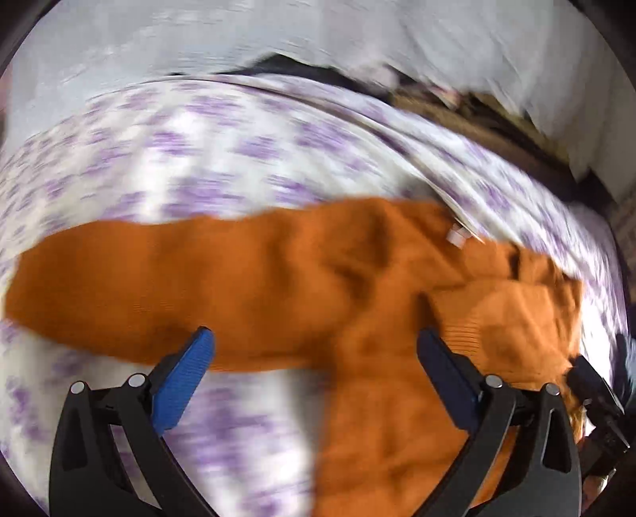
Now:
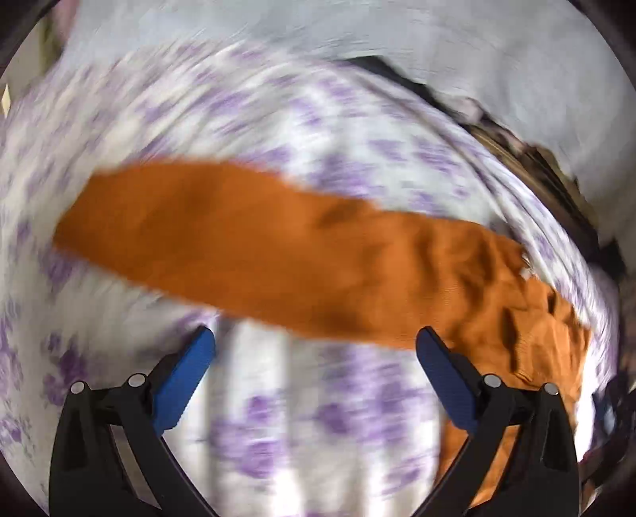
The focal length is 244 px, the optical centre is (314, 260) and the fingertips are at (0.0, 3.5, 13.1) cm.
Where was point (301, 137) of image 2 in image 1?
[157, 171]
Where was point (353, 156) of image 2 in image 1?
[211, 171]
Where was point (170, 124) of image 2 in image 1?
[66, 192]
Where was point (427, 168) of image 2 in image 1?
[308, 154]
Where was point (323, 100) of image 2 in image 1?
[190, 123]
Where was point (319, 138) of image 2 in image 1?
[177, 165]
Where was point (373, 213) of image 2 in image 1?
[211, 227]
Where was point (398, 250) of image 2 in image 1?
[237, 260]
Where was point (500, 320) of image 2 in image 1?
[411, 310]
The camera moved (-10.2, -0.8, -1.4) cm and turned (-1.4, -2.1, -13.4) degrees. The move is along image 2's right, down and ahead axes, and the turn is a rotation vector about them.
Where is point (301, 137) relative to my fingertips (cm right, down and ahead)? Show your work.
In image 1: (157, 171)
Lens distortion: too large to triangulate
Depth by eye ≈ 19.5 cm
Right of the camera ≈ -1.1 cm
Down from the camera ≈ -10.8 cm
From the fingertips = (right, down, depth) − fingertips = (-1.1, -10.8, 19.5) − (0.0, 3.5, 13.1) = (-1.1, -14.3, 6.4) cm
Between the fingers? no
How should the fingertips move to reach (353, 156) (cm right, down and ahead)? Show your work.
In image 1: (211, 171)
Lens distortion: too large to triangulate
Depth by eye ≈ 21.3 cm
Right of the camera ≈ 3.7 cm
Down from the camera ≈ -9.9 cm
From the fingertips = (right, down, depth) − fingertips = (3.7, -9.9, 21.3) − (0.0, 3.5, 13.1) = (3.7, -13.4, 8.2) cm
Between the fingers? no
